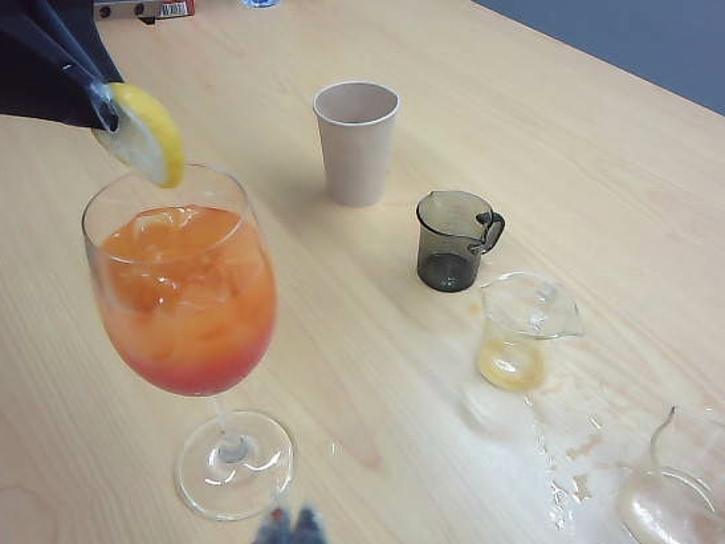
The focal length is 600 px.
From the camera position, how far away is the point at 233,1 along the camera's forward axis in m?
0.936

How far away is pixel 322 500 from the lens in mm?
359

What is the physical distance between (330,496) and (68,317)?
252 millimetres

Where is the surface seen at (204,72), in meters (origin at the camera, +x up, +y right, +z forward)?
(0.251, -0.199, 0.764)

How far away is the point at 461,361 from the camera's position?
0.435 m

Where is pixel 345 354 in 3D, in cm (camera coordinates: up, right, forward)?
(-6.1, -1.3, 43.9)

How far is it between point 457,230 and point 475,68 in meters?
0.373

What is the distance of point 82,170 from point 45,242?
0.109 m

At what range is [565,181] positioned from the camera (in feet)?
1.961

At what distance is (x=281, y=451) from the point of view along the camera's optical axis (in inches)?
15.00

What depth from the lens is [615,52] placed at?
2.560 feet

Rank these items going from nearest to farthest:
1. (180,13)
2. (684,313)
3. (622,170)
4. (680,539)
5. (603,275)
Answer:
(680,539), (684,313), (603,275), (622,170), (180,13)

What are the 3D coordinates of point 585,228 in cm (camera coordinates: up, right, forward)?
(3.8, 19.9, 54.5)

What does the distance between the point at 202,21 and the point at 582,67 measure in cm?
53.0

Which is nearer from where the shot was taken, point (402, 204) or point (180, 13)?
point (402, 204)

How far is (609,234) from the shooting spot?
1.767 ft

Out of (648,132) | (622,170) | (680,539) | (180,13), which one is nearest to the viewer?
(680,539)

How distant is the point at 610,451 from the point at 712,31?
20.71 inches

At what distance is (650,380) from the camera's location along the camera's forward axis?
0.425 meters

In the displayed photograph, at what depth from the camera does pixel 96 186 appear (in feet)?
1.923

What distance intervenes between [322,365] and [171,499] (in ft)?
0.435

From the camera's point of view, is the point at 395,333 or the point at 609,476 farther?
the point at 395,333

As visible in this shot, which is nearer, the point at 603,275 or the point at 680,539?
the point at 680,539
